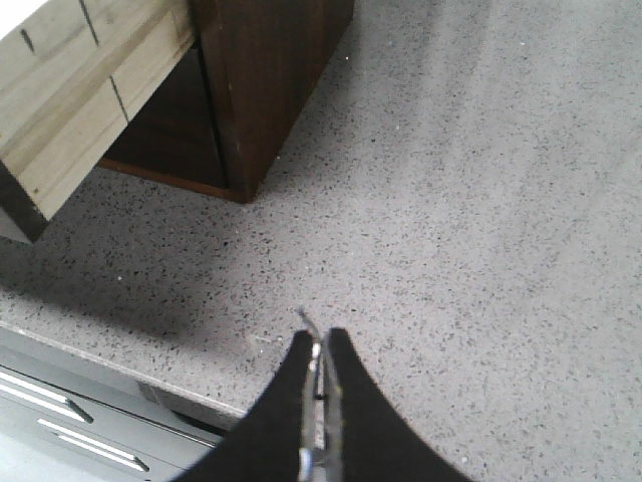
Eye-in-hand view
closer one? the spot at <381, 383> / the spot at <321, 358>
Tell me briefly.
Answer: That would be the spot at <321, 358>.
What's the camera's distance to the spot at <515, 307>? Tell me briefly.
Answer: It's roughly 0.281 metres from the lens.
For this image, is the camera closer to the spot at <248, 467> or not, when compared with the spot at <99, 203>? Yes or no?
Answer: Yes.
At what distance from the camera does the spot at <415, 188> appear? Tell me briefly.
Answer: 0.337 metres from the camera.
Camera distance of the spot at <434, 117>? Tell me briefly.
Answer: Estimated at 0.382 metres.
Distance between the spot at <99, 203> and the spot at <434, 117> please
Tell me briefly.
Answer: I get 0.250 metres.
